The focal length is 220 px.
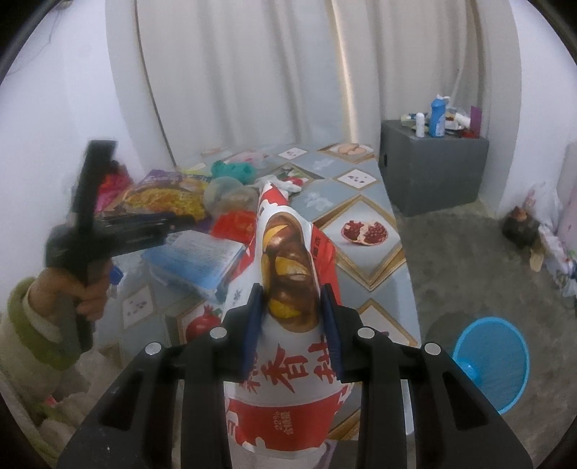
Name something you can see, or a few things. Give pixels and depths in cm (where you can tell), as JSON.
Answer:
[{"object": "blue waste basket", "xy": [490, 361]}, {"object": "grey cabinet", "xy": [432, 170], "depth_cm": 83.2}, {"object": "table", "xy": [360, 234], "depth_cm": 30.7}]

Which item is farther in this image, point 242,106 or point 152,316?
point 242,106

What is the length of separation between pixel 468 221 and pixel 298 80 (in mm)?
1152

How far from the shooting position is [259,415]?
8.9 cm

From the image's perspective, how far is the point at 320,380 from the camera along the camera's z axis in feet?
0.305

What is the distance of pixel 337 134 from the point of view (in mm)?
1092

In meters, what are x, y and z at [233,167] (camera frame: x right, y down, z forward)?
(-0.120, -0.148, 0.423)

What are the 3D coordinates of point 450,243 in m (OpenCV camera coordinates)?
(0.690, 0.010, 0.808)

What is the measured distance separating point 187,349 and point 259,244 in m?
0.083

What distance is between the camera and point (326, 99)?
970 mm

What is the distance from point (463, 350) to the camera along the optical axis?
38.4cm

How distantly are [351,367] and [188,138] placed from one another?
1525 mm

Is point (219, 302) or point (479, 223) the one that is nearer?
point (219, 302)

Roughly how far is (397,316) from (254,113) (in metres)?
1.247

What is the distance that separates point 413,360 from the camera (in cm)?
6.5

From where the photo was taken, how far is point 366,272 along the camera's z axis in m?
0.260

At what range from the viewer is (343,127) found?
1055 millimetres

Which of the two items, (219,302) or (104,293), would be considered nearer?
(104,293)
